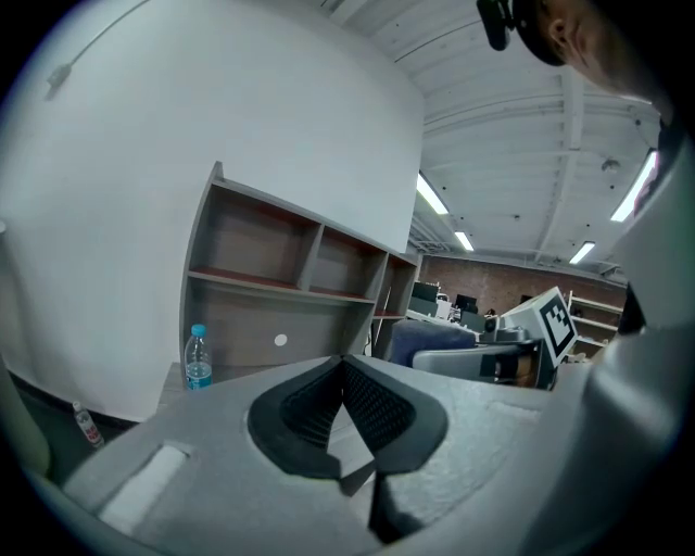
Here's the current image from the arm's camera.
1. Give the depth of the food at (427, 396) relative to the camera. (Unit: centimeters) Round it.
No food in view, so I can't say.
